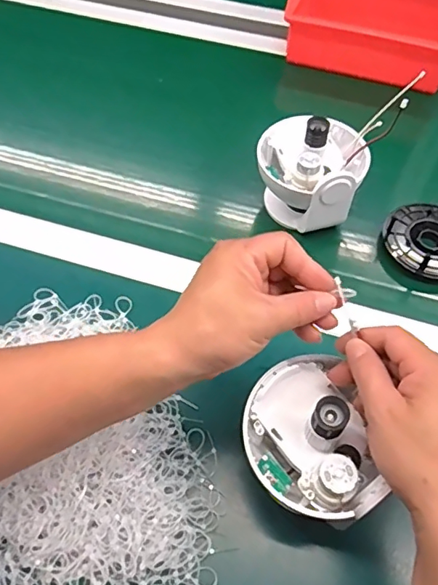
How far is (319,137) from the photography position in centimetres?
50.8

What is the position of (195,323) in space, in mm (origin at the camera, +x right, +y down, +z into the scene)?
(-14, 19, 322)

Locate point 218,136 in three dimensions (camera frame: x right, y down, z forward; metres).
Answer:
(-0.001, -0.293, 0.956)

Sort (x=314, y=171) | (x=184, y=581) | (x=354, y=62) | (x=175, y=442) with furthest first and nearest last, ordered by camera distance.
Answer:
(x=354, y=62) > (x=314, y=171) > (x=175, y=442) > (x=184, y=581)

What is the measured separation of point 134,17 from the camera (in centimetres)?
88.3

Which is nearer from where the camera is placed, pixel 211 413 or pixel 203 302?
pixel 203 302

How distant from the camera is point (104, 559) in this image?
38.6cm

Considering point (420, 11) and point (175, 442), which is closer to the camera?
point (175, 442)

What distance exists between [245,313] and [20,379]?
14.5 cm

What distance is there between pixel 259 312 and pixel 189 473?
17.7 cm

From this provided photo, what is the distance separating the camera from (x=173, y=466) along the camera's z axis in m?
0.43

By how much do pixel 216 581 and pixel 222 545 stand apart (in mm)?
25

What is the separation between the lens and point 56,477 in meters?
0.40

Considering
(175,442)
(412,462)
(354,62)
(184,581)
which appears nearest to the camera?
(412,462)

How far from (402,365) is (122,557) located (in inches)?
9.78

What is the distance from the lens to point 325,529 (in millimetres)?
413

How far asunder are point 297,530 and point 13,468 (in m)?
0.23

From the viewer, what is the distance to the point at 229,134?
0.94 meters

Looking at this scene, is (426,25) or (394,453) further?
(426,25)

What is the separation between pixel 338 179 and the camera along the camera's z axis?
19.42 inches

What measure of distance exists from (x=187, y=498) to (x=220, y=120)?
2.324 ft

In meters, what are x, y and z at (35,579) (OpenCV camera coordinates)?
(-0.134, 0.209, 0.384)

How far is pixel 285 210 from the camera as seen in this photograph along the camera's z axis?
0.57 meters
